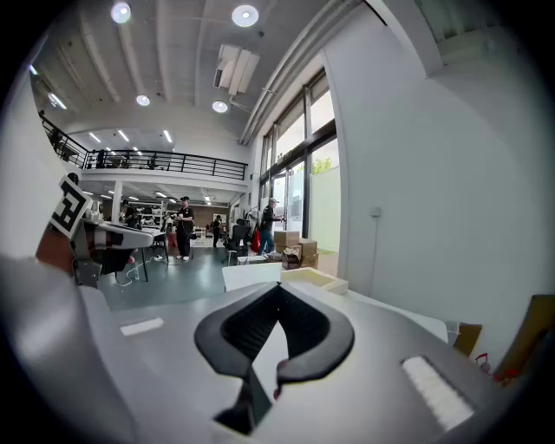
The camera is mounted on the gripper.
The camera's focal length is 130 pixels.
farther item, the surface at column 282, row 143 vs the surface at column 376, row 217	surface at column 282, row 143
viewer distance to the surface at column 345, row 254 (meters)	1.19
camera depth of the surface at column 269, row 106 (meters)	3.30
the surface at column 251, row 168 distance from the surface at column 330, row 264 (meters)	4.10
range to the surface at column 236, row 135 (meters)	4.79
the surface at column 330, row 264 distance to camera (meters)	1.76
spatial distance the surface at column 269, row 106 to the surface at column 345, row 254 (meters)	4.45
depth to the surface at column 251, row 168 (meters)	4.53
